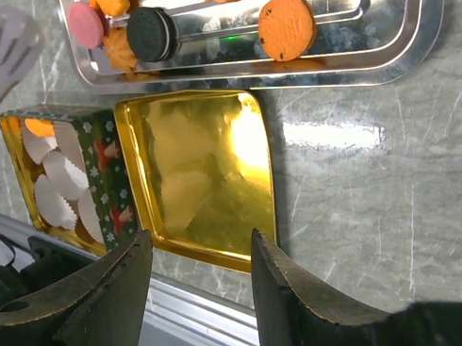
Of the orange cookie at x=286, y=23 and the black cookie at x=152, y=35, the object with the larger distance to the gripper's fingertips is the black cookie.
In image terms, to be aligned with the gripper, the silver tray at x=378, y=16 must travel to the left.
